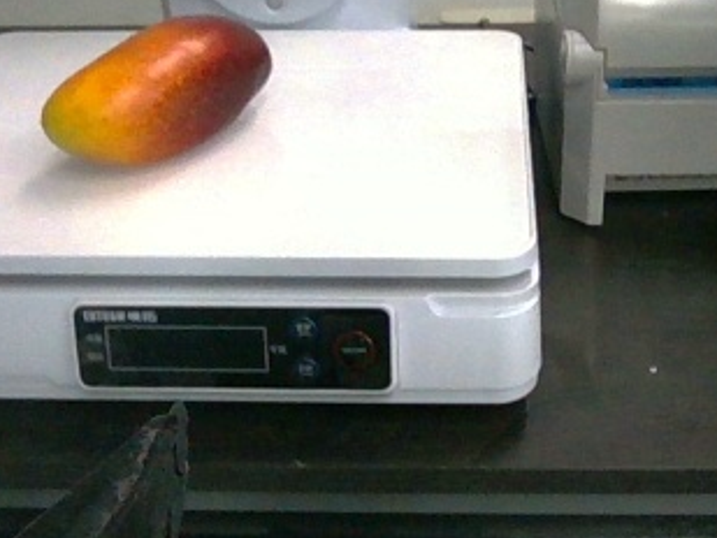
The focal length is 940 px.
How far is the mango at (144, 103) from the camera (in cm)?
45.9
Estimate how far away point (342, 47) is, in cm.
58.9
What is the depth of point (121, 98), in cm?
41.5
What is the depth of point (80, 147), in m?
0.42
